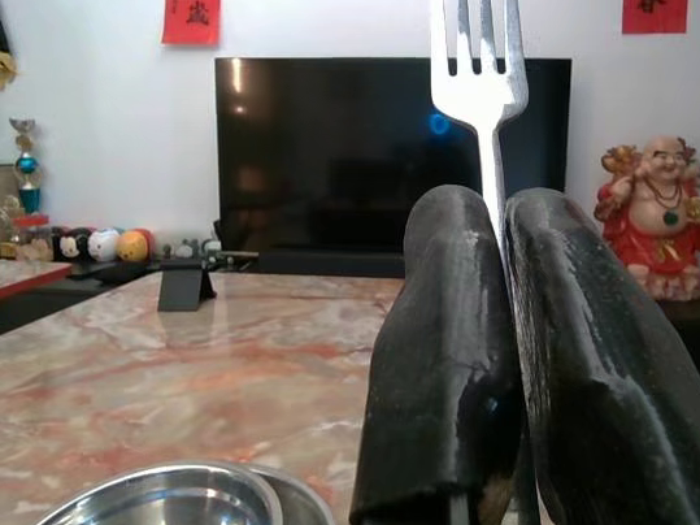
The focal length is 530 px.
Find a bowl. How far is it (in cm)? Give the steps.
Pixel: (157, 502)
Opposite edges: (75, 496), (278, 496)
Apparent size = 278 - 75 = 203 px
True size ≈ 11.8 cm
Distance = focal length × true size / apparent size = 530 × 11.8 / 203 = 30.8 cm
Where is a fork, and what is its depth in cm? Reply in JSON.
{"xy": [479, 96], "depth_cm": 12.1}
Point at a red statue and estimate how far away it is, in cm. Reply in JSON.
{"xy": [659, 216], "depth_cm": 137.9}
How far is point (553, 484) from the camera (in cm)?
6.5
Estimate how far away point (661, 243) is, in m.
1.40
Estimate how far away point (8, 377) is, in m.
0.57
